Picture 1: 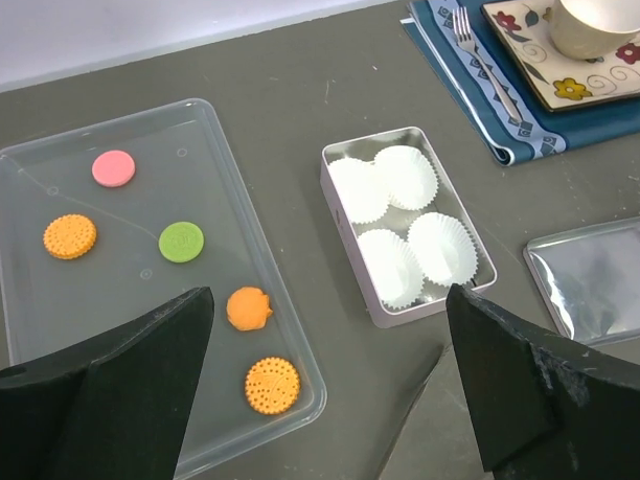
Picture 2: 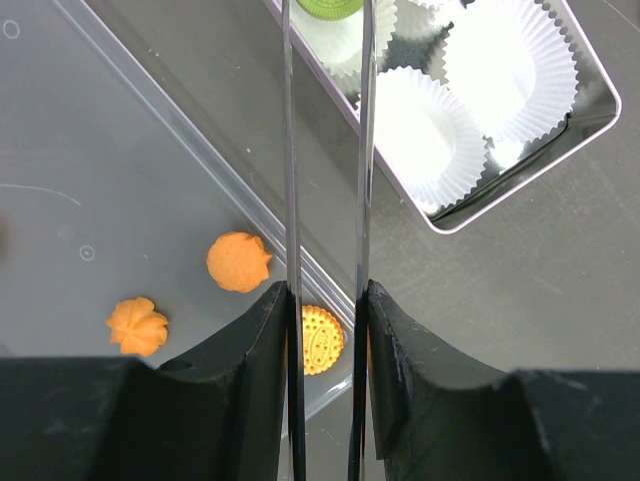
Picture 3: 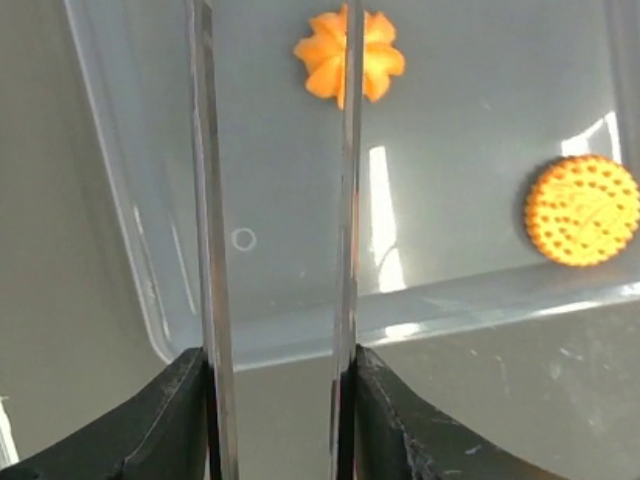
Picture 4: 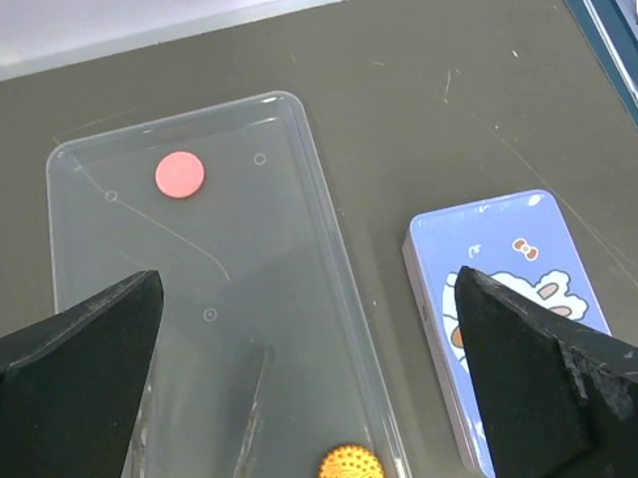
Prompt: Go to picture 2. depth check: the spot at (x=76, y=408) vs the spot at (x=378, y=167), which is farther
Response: The spot at (x=378, y=167)

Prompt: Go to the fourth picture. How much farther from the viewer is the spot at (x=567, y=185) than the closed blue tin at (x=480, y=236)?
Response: 6.7cm

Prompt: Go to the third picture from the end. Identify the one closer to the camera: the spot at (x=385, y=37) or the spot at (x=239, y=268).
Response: The spot at (x=385, y=37)

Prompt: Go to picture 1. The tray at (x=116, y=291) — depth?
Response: 39.9cm

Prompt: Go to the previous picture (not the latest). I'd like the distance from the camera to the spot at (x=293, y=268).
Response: 28.6cm

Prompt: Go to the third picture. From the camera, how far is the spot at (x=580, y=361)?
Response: 29.2cm

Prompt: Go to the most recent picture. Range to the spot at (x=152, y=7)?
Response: 52.4cm

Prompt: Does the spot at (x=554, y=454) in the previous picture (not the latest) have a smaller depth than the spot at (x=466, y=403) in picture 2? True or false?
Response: False

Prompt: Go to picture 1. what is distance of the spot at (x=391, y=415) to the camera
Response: 36.0cm

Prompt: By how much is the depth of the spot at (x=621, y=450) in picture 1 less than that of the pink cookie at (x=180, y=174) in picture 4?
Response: 40.9cm

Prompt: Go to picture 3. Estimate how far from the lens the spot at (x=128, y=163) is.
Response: 27.8cm

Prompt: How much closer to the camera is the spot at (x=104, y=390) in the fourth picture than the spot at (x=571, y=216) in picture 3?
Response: 16.2cm

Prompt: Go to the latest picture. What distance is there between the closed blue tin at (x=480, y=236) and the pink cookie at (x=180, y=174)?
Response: 26.8cm

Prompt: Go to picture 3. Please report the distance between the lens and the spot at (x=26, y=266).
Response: 28.6cm

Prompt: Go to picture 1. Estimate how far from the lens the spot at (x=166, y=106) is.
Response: 48.7cm

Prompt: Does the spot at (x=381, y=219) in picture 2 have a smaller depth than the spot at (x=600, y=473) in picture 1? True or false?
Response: False

